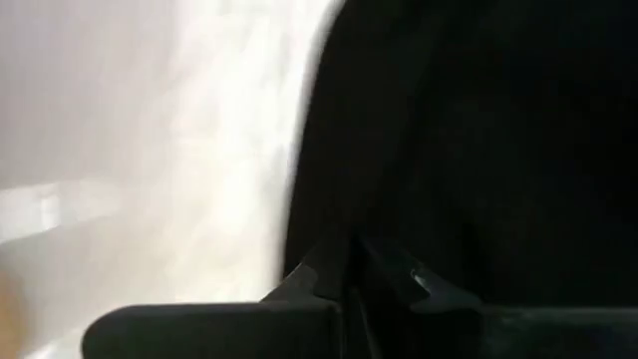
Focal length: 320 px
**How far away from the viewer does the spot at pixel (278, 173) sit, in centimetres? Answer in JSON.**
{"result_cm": 15.5}

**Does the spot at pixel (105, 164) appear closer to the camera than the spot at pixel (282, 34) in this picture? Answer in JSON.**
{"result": false}

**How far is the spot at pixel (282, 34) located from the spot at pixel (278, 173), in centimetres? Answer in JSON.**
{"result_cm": 6.3}

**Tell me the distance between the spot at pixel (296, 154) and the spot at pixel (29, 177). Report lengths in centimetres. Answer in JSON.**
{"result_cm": 15.7}

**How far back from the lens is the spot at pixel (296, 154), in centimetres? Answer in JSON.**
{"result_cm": 15.3}

